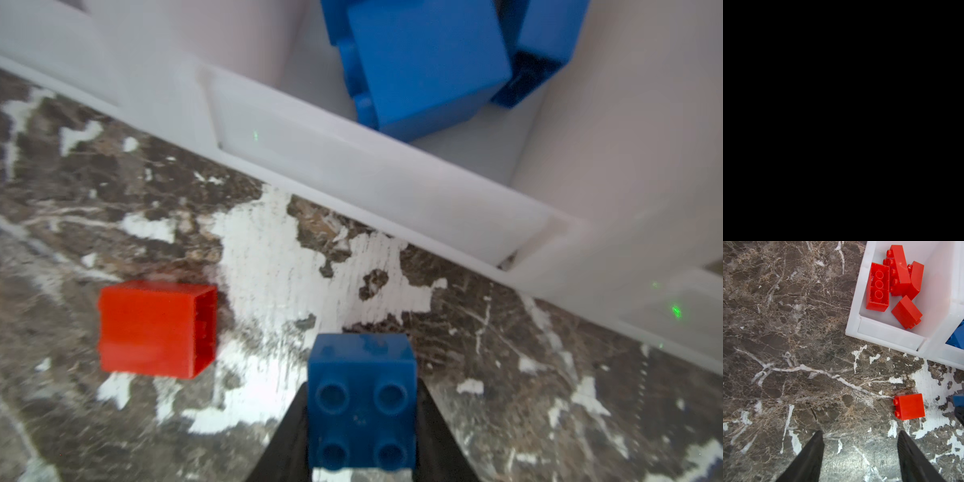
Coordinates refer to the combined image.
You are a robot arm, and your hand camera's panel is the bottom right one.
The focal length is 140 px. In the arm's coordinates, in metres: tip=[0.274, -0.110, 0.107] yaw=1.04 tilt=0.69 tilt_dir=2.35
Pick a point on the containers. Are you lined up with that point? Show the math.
Containers: at (949, 303)
Where the gripper would land, going straight down: (843, 414)
Gap right in the picture ≈ 0.114 m
Gap up in the picture ≈ 0.125 m
Picture right, in the arm's axes = (cos(yaw), sin(yaw)) = (cos(1.04), sin(1.04)) = (0.506, 0.862)
Picture up, in the arm's axes = (-sin(yaw), cos(yaw)) = (-0.862, 0.506)
Move = gap right * picture right + gap up * picture up = 0.114 * (0.506, 0.862) + 0.125 * (-0.862, 0.506) = (-0.050, 0.162) m
New position = tip + move = (0.274, -0.110) + (-0.050, 0.162) = (0.224, 0.052) m
Distance to move = sqrt((-0.050)^2 + 0.162^2) = 0.170 m
Lined up (within 0.02 m)? 0.170 >= 0.02, so no
